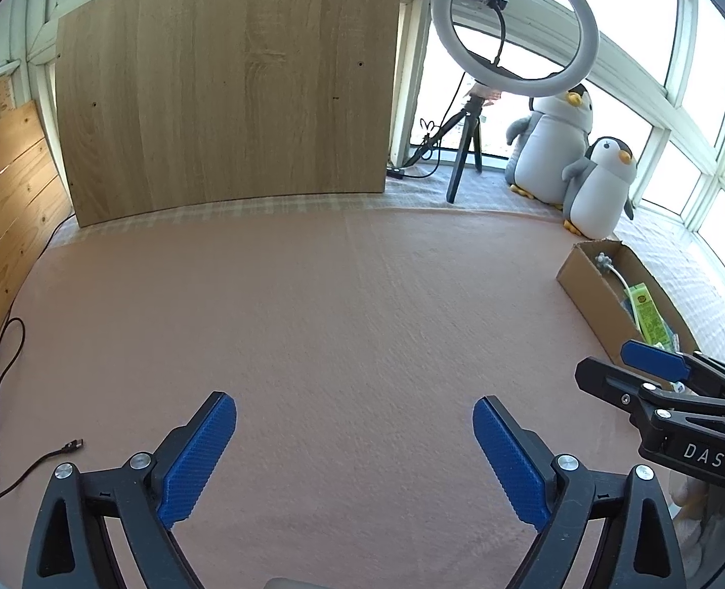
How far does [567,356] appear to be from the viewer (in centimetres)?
30.1

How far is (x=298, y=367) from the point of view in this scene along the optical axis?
0.27 m

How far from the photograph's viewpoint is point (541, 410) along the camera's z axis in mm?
255

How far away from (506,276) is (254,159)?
1.285 feet

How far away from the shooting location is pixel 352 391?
0.841 feet

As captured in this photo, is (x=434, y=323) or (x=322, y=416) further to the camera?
(x=434, y=323)

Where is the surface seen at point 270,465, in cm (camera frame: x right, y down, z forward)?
(-6.9, 13.0, 20.4)

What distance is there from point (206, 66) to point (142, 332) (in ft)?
1.19

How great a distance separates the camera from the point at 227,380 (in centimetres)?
24.8

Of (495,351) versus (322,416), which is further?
(495,351)

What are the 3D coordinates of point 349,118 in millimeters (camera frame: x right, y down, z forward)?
(-18, -258, 404)

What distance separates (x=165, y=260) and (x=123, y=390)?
0.18 metres

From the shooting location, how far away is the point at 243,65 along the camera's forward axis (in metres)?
0.32

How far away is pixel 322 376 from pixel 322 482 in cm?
9.3

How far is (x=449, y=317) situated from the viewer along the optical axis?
1.063 ft

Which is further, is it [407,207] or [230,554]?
[407,207]

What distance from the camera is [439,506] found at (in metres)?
0.19

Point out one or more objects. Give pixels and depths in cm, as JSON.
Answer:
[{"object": "box", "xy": [591, 285], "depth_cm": 32.6}]
